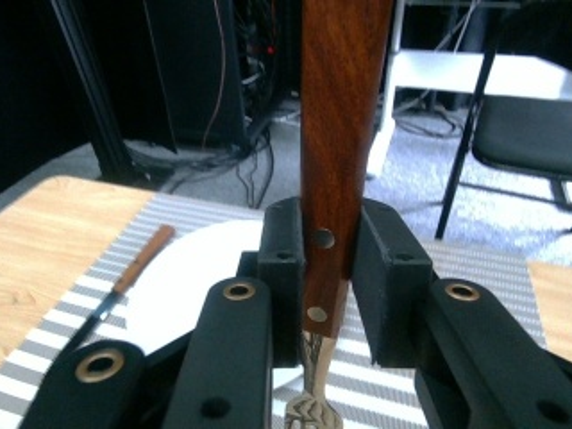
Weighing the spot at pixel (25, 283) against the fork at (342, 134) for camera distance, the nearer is the fork at (342, 134).
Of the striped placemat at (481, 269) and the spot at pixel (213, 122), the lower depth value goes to the striped placemat at (481, 269).
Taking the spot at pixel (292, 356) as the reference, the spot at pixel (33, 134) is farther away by 128.9 centimeters.
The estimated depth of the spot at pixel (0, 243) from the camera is 46.0 centimeters.
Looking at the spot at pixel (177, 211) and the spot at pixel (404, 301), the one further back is the spot at pixel (177, 211).
